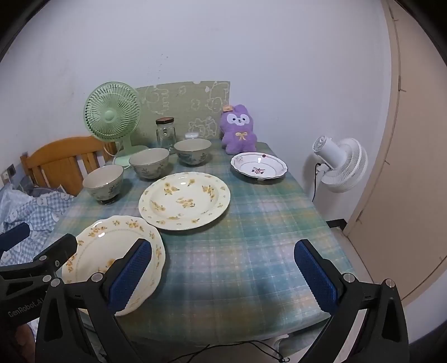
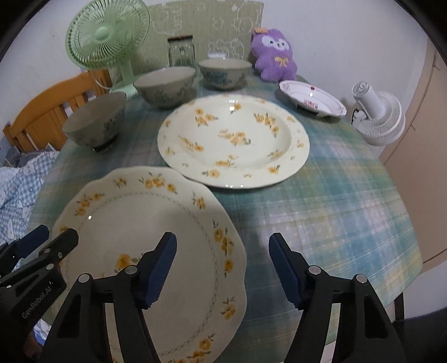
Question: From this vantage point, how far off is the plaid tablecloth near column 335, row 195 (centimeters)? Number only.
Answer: 19.8

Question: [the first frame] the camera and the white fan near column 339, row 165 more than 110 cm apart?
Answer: No.

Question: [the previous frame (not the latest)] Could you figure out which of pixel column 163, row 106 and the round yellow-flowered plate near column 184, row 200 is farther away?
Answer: pixel column 163, row 106

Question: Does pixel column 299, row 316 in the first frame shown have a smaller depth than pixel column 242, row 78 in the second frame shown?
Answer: Yes.

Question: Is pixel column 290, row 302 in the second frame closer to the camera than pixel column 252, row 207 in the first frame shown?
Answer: Yes.

